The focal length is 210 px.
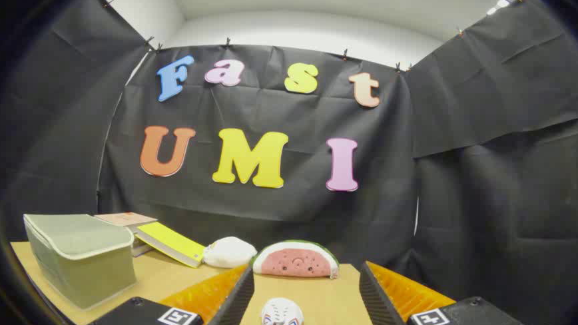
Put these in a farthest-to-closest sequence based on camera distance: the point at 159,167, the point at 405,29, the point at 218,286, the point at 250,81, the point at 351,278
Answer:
1. the point at 405,29
2. the point at 250,81
3. the point at 159,167
4. the point at 351,278
5. the point at 218,286

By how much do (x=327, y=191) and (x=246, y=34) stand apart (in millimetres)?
1431

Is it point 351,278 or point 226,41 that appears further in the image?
point 226,41

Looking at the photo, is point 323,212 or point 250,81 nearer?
point 323,212

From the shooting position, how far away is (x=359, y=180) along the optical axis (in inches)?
41.70

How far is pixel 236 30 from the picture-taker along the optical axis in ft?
4.425

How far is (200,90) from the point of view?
3.715ft

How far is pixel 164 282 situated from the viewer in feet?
1.387

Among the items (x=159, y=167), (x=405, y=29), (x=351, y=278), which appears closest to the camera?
(x=351, y=278)

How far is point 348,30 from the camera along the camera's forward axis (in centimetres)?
133.8

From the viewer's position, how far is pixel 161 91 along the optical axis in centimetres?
111.5

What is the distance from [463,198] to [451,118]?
460mm

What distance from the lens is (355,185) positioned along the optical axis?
1.043 meters

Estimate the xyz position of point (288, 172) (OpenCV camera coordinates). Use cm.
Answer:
(-0.2, 5.7, 104.2)

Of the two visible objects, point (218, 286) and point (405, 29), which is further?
point (405, 29)

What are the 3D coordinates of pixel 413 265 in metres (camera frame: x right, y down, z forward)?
(0.684, 0.653, 0.915)

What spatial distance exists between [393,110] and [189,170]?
1209mm

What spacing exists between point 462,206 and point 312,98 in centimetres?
100.9

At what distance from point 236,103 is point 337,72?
656 mm

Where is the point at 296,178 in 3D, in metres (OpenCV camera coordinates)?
(0.037, 0.086, 1.037)

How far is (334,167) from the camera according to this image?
3.464ft

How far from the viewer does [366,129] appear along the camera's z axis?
1.105 m

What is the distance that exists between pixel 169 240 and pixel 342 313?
0.624 m
